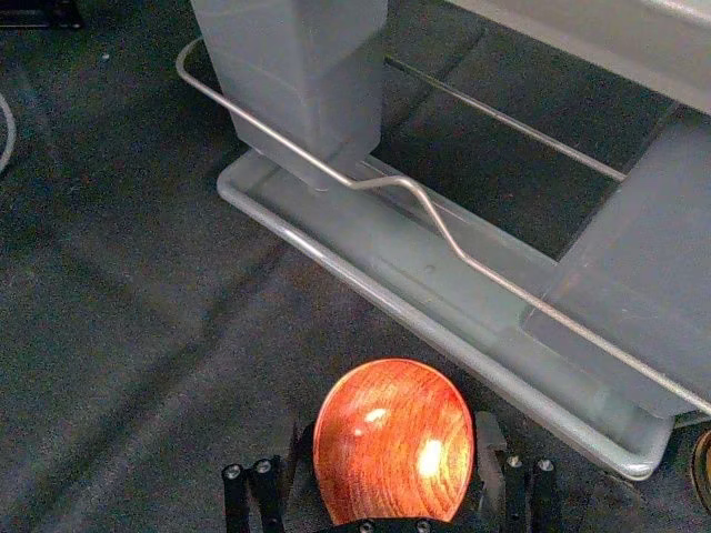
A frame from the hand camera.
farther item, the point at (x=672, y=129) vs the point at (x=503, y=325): The point at (x=503, y=325).
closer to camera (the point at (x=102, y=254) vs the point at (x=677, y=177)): The point at (x=677, y=177).
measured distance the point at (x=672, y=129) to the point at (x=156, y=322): 21.1 centimeters.
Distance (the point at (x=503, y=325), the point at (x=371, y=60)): 12.7 centimeters.
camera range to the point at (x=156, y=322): 21.3 centimeters.
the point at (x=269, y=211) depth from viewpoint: 22.2 centimeters.
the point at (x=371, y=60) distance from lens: 15.9 centimeters.
